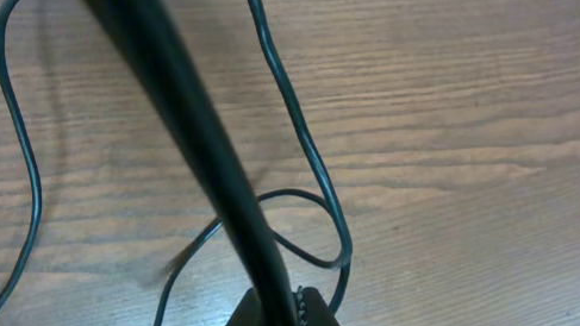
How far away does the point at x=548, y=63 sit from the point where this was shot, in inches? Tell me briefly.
Maybe 14 inches.

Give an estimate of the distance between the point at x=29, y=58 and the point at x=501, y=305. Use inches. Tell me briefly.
They're about 16 inches apart.

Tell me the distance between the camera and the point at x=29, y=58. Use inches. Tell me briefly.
Close to 10 inches.

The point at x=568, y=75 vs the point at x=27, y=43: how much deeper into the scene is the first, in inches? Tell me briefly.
Roughly 5 inches.

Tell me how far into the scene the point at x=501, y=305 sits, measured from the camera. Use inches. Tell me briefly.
Depth: 13 inches.

